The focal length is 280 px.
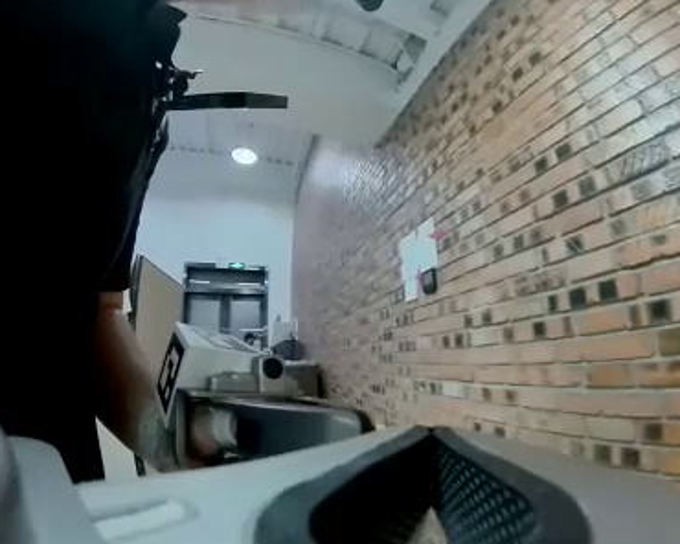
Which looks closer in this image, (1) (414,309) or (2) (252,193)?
(1) (414,309)

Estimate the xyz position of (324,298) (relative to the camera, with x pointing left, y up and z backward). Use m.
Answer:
(0.165, -0.272, -2.934)

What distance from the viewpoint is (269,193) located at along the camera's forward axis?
6.294 m

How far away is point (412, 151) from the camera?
1301mm

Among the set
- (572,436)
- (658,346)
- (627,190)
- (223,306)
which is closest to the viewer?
(658,346)

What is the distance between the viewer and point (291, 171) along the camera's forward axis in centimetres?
641.0

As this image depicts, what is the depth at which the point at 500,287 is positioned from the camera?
0.701m

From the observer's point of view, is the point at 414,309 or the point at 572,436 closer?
the point at 572,436

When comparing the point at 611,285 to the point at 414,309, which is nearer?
the point at 611,285

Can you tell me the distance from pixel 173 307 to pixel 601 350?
3.002m

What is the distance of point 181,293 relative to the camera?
8.955 ft

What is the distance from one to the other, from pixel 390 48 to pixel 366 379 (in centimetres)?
207.1

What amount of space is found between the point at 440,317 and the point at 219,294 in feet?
19.093

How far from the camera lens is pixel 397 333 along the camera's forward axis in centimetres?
132.0

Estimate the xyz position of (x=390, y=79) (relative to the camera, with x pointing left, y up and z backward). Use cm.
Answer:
(-24.0, 118.7, -153.6)

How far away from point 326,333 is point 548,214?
2.478 meters

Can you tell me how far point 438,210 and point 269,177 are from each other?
234.21 inches

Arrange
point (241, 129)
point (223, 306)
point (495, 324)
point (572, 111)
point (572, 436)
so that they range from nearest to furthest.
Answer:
point (572, 436), point (572, 111), point (495, 324), point (241, 129), point (223, 306)

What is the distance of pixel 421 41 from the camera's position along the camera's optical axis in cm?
137.6

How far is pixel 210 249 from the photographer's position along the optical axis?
6045 millimetres

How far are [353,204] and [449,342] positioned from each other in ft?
4.906

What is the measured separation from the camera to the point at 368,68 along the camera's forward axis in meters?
1.526

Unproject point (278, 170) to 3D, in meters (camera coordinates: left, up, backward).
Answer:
(1.449, 2.280, -6.395)
